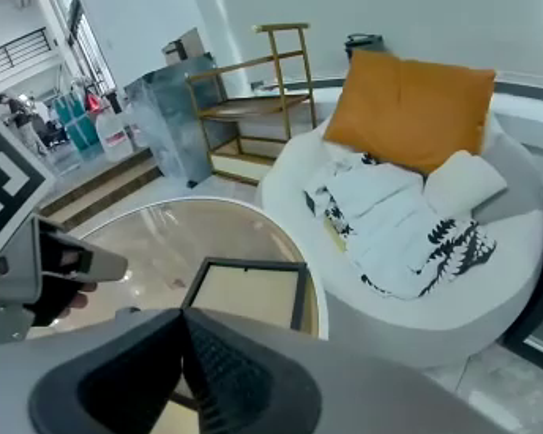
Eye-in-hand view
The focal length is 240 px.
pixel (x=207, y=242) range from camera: 0.6 m
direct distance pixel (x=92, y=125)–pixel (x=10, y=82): 4.3 m
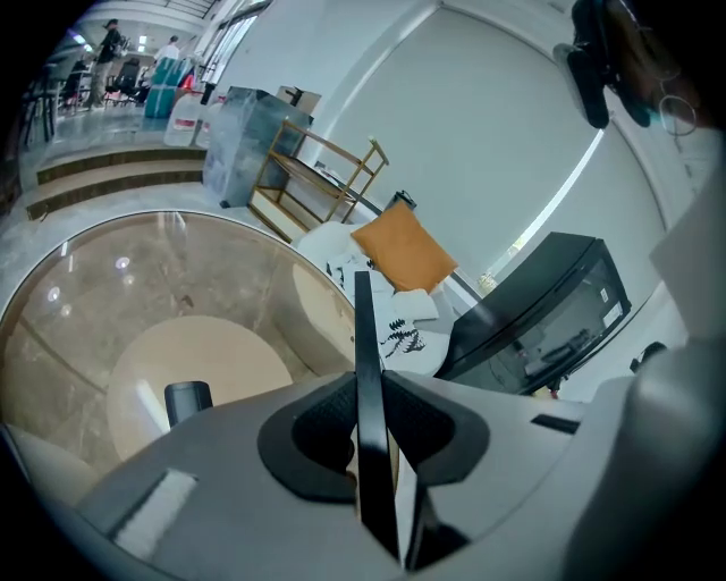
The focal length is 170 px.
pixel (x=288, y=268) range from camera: 0.3 m
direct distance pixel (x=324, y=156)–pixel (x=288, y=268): 1.5 m
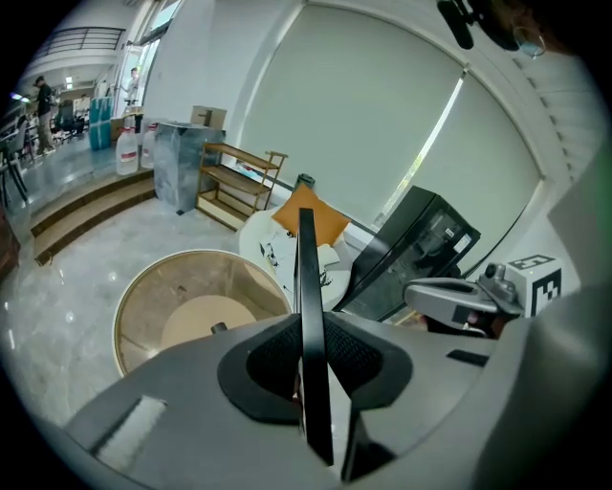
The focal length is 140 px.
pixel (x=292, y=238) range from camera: 1.1 m
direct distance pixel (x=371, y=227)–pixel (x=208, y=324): 1.6 m
